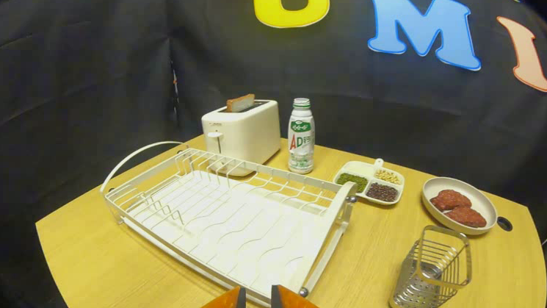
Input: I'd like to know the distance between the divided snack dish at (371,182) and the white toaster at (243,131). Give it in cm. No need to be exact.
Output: About 31cm.
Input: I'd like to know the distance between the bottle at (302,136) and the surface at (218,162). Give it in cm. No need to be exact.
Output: About 20cm.
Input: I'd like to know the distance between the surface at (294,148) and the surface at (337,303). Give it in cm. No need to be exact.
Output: About 39cm.
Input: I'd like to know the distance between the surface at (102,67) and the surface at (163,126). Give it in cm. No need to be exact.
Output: About 44cm.
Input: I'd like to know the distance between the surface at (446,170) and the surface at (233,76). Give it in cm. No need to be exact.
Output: About 83cm.
